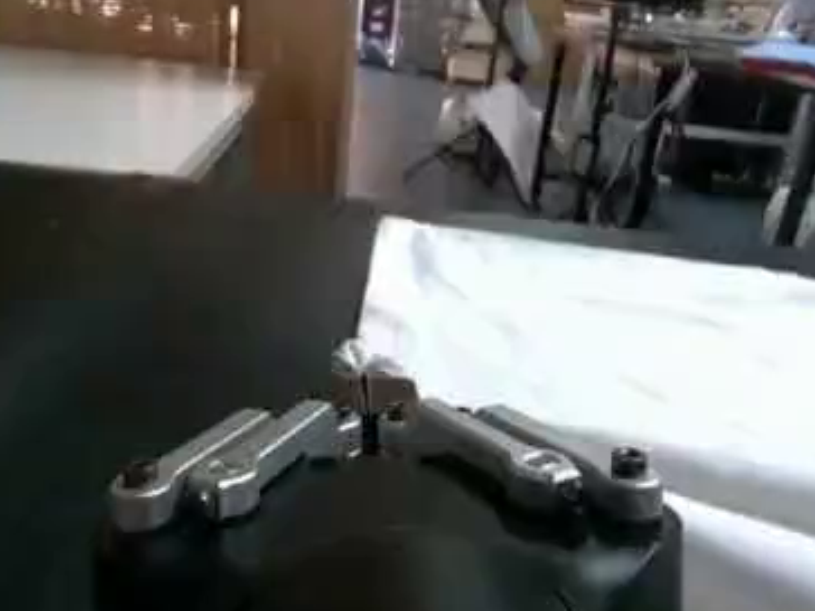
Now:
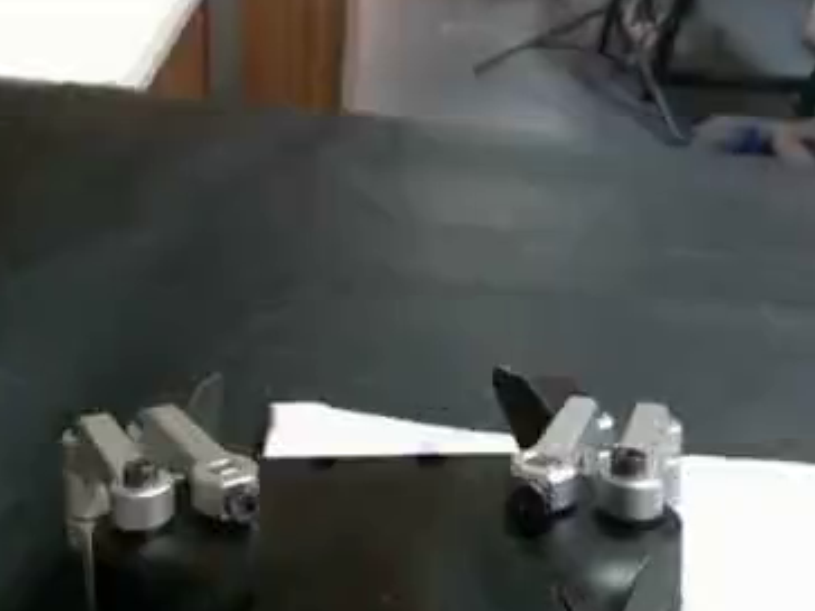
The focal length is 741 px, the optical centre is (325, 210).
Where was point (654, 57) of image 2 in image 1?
hidden
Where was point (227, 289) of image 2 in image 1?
[243, 265]
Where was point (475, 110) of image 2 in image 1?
hidden
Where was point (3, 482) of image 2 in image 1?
[108, 329]
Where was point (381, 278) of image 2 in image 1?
[344, 266]
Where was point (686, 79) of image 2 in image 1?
hidden
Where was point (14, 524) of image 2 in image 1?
[117, 343]
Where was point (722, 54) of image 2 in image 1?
hidden
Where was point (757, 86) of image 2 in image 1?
hidden
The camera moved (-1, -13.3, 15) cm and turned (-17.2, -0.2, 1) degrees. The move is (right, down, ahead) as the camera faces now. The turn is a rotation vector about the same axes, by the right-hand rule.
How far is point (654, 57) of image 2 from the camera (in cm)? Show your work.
Same point in image 1: hidden, so can't triangulate
Depth ≈ 225.6 cm
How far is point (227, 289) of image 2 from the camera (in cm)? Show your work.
Same point in image 1: (243, 265)
Lens distortion: small
Without the rotation = (243, 265) rotated by (17.2, 0.2, -1) degrees = (243, 41)
Shift in y = 41 - 289 = -248 px
Pixels from centre = 41 - 210 = -169 px
Depth = (focal length × move down - pixels from centre × move ahead) / shift = (741 × (-13.3) - (-169) × 15) / (-248) = (-9855.3 - (-2535)) / (-248) = -7320.3 / (-248) = 29.5 cm
